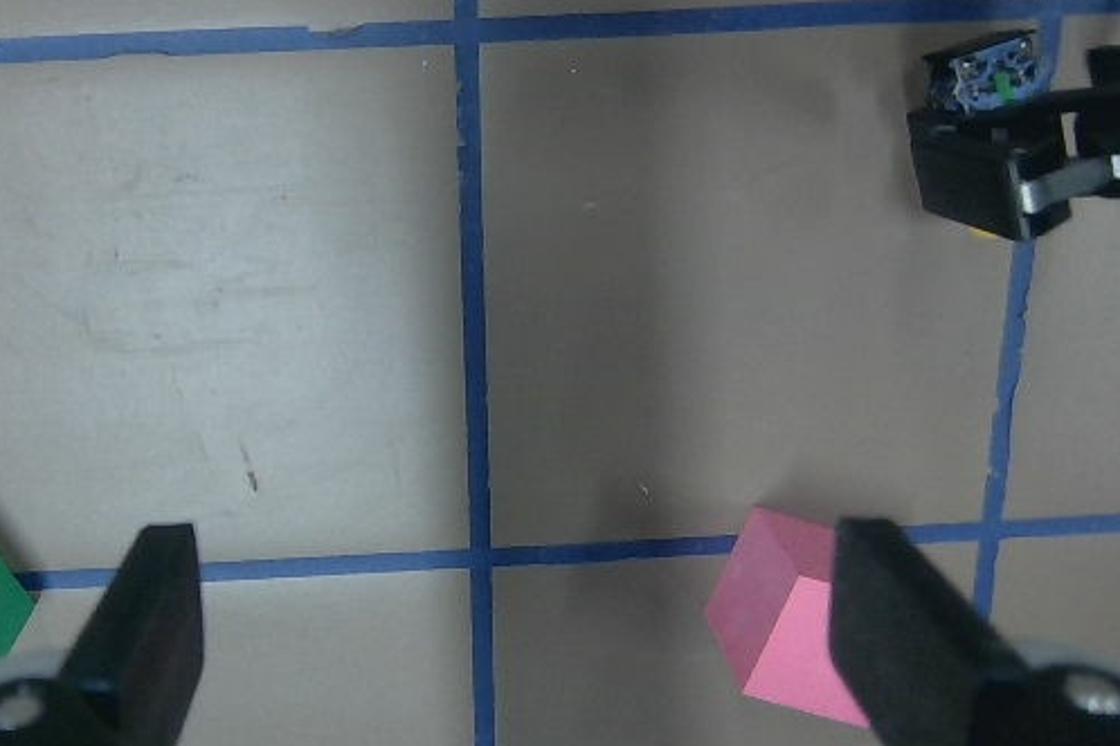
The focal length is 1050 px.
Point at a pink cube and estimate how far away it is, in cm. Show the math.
Position in the image: (768, 610)
Endpoints: (758, 508), (793, 707)
Size in pixels = √((793 − 758)² + (707 − 508)²) = 202 px
Physical size ≈ 8.5 cm
Distance from the camera = focal length × physical size / size in pixels = 1050 × 8.5 / 202 = 44.2 cm
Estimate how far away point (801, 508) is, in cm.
48.5
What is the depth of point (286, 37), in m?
0.42
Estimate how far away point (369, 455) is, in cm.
47.1
